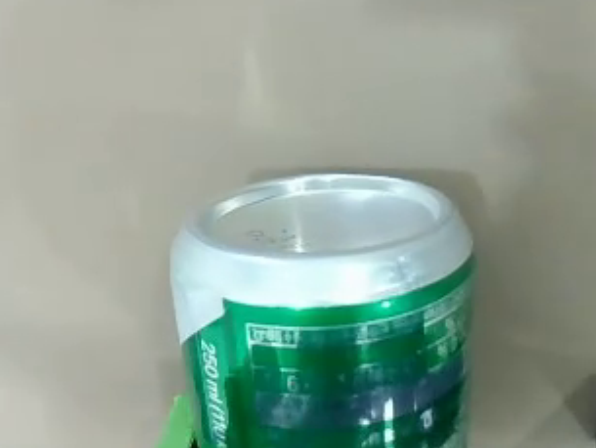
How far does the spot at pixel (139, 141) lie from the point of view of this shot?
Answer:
About 150 millimetres.
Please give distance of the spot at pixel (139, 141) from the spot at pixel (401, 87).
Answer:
About 58 millimetres.
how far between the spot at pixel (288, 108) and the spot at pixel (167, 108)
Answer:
About 27 millimetres.
